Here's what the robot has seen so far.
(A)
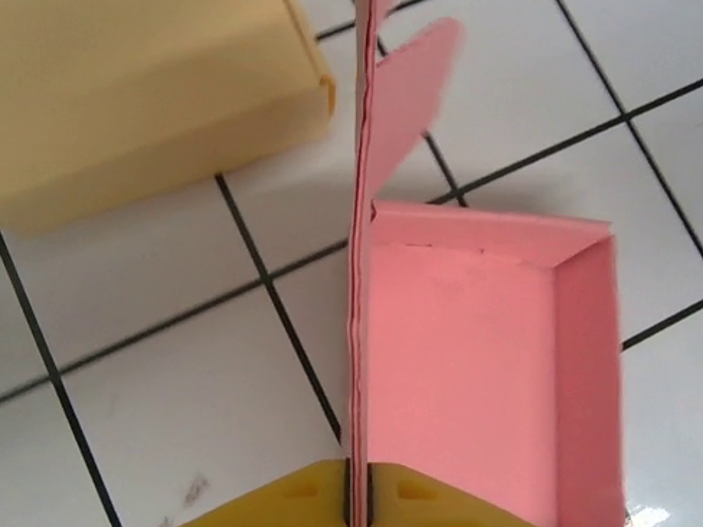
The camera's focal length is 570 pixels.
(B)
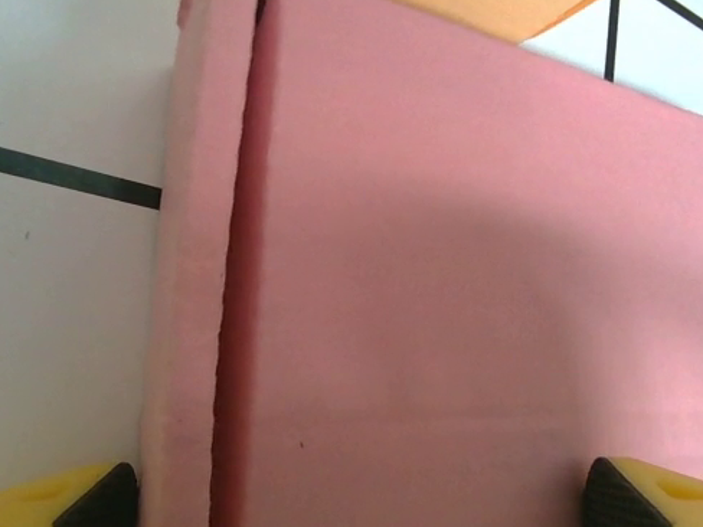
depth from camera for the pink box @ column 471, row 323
8.6 cm.

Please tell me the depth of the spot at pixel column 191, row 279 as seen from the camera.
6.8 cm.

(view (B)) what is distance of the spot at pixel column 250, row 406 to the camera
7.1 cm.

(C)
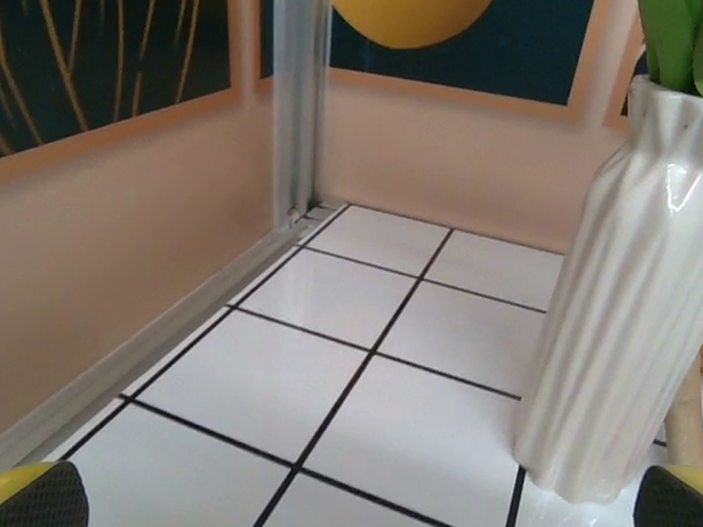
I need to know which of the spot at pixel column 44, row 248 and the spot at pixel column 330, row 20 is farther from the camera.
The spot at pixel column 330, row 20.

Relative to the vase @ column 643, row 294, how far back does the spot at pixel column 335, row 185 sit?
38.2 cm.

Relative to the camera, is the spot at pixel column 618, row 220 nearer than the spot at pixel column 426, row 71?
Yes.

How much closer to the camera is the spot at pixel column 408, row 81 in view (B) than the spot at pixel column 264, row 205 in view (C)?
44.9 cm.

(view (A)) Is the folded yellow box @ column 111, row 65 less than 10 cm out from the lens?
No.

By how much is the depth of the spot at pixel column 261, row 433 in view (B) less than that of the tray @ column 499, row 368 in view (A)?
18.4 cm.

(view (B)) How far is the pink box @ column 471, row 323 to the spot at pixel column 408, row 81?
3.7 cm.

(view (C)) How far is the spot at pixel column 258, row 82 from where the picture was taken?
49.3 cm.

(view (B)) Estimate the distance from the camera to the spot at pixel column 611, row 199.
10.1 cm.

